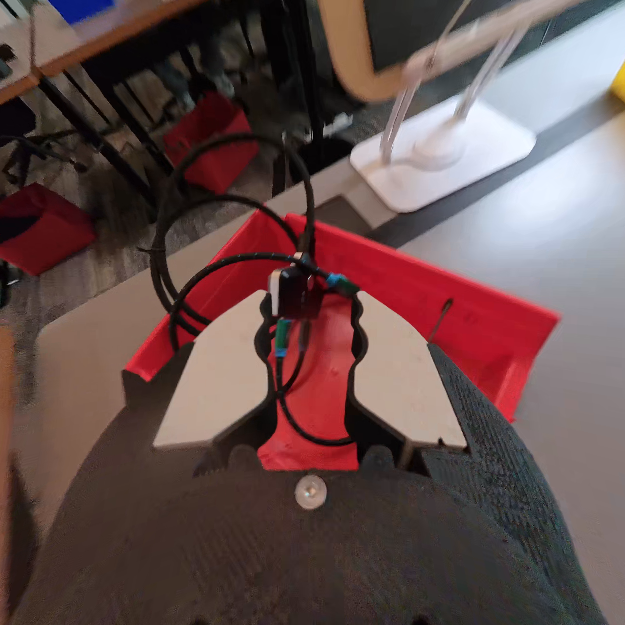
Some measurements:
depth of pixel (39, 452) I'd estimate 0.33 m.
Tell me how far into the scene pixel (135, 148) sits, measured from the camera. 1.93 m.
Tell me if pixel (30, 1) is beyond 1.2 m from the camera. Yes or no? Yes.
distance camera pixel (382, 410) It's about 0.07 m away.
